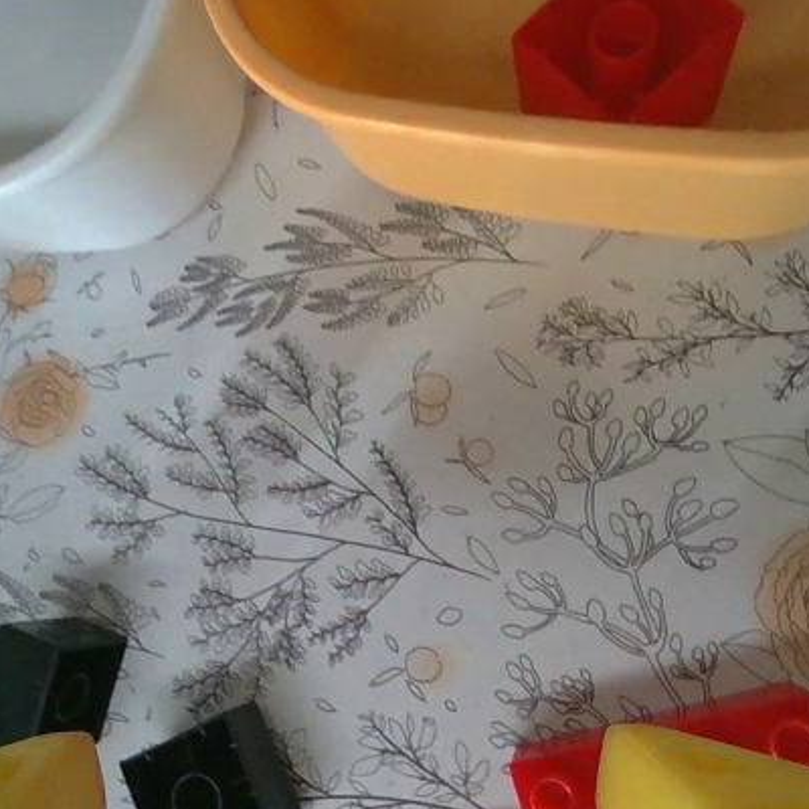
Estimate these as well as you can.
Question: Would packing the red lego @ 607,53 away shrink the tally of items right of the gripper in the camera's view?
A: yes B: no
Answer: A: yes

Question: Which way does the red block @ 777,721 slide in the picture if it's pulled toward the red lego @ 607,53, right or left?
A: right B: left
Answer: B: left

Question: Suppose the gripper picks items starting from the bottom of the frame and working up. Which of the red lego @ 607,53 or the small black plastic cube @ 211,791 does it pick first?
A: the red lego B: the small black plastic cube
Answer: B: the small black plastic cube

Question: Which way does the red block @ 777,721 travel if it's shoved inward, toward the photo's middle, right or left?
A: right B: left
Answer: B: left

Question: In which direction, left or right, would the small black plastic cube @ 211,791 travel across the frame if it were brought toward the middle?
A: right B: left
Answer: A: right

